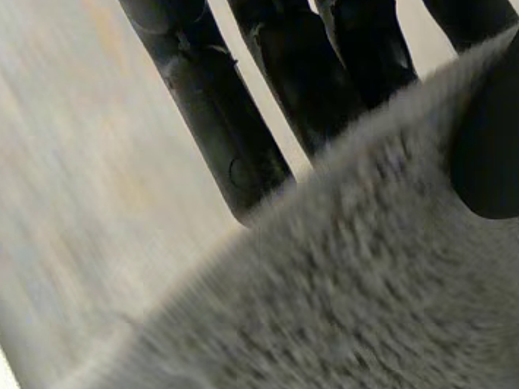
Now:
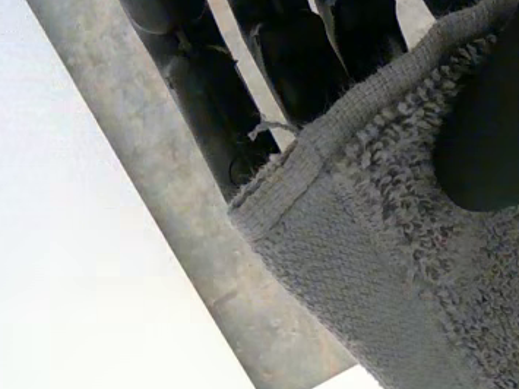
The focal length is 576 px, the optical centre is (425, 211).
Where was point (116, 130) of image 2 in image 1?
[4, 317]
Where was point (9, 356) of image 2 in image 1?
out of view
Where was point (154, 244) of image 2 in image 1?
out of view
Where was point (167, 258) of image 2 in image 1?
out of view
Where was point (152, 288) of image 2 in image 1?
out of view
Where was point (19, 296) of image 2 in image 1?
out of view
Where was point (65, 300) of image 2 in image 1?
out of view
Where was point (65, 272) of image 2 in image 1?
out of view
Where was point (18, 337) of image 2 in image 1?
out of view
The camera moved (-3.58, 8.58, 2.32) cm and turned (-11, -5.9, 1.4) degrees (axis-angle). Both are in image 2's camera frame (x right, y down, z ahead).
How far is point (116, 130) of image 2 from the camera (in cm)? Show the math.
Match in image 1: (4, 317)
Lens distortion: too large to triangulate
Depth by eye ≈ 60.2 cm
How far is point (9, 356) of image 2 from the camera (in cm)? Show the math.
Match in image 1: out of view, so can't triangulate
Depth by eye ≈ 33.2 cm
